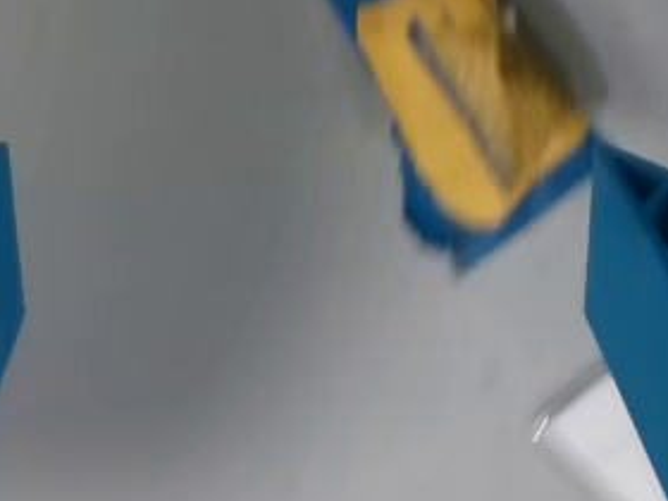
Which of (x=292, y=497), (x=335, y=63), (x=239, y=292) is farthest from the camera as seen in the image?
(x=292, y=497)

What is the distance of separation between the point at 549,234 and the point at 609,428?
49mm

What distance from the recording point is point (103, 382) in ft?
1.04

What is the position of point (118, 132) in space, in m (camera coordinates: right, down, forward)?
(-0.044, -0.024, 0.294)

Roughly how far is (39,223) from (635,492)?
0.15 m

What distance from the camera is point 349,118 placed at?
0.961 feet

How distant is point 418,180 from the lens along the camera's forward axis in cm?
27.3

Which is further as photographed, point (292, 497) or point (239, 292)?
point (292, 497)

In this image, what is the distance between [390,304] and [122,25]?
83 mm

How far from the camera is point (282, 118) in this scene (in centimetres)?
29.3

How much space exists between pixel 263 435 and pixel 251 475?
0.01 m

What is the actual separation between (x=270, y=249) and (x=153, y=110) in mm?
39

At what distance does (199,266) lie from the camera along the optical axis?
1.006 ft

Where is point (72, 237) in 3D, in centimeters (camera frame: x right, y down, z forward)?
(-5.5, -0.3, 30.4)

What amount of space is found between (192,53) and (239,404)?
82 millimetres

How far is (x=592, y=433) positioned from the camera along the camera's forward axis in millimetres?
324

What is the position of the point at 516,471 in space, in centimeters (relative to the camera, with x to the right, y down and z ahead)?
(4.1, 4.9, 32.9)

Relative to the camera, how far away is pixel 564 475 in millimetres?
330

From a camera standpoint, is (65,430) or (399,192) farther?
(65,430)

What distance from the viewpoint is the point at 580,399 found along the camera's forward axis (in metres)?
0.32

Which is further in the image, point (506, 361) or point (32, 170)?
point (506, 361)

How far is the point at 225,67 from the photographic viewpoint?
288 mm

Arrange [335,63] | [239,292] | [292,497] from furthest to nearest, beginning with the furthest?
[292,497], [239,292], [335,63]
